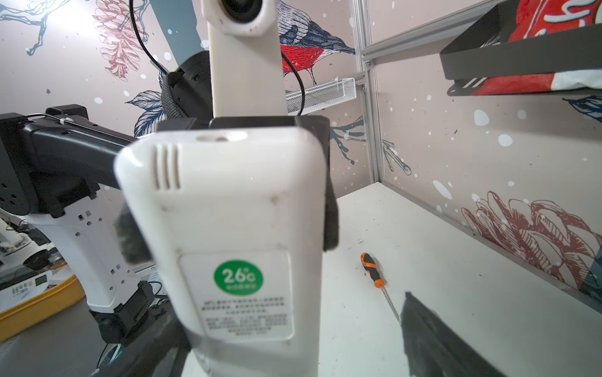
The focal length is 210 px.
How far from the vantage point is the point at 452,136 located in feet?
1.684

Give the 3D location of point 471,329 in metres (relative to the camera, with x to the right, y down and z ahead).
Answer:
(0.274, 0.216, 0.337)

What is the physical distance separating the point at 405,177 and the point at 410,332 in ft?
2.303

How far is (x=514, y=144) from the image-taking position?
0.399 meters

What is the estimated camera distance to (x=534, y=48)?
0.209m

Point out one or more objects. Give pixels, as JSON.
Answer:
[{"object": "remote", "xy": [228, 212]}]

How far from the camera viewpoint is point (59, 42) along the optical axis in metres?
0.504

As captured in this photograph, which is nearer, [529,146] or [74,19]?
[529,146]

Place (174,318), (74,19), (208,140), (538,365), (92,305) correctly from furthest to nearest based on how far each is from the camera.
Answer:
1. (74,19)
2. (92,305)
3. (538,365)
4. (174,318)
5. (208,140)

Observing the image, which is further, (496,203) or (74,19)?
(74,19)

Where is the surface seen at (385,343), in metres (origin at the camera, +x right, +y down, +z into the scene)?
(0.143, 0.246, 0.351)

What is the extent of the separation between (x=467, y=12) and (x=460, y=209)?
0.402 meters

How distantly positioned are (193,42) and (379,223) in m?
0.695

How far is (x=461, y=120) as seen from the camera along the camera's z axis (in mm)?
481

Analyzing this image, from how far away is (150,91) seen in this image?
58.3 cm

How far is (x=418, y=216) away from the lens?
588 millimetres

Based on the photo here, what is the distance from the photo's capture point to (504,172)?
0.426m

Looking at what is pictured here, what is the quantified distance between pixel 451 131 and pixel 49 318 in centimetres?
120.7
